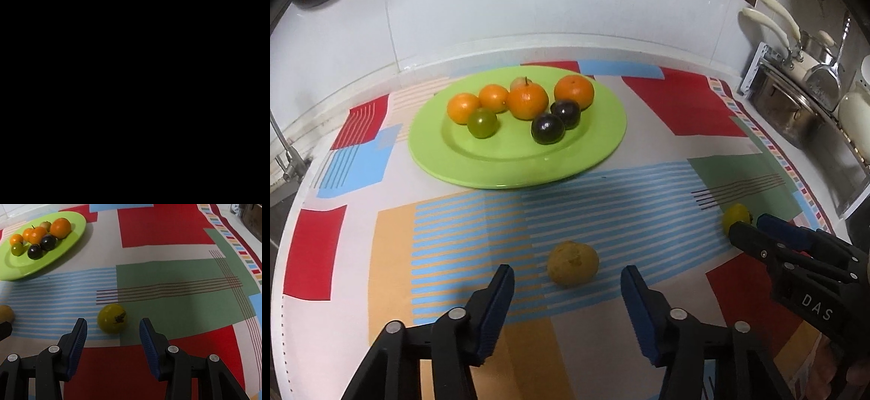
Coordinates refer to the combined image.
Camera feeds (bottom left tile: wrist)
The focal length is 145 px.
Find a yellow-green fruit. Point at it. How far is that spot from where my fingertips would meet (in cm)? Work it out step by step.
Where the fingertips would meet: at (114, 322), depth ≈ 12.9 cm
Yellow-green fruit: at (112, 318), depth ≈ 12.5 cm
Forward = object depth - fingertip depth = 12.5 - 12.9 = -0.4 cm
Right of the fingertips ≈ -0.2 cm
Down from the fingertips ≈ -0.5 cm
Distance = sqrt(forward^2 + right^2 + down^2) = sqrt((-0.4)^2 + (-0.2)^2 + (-0.5)^2) = 0.7 cm
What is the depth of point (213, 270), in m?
0.175
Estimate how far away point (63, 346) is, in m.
0.080
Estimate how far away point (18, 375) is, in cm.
5.2
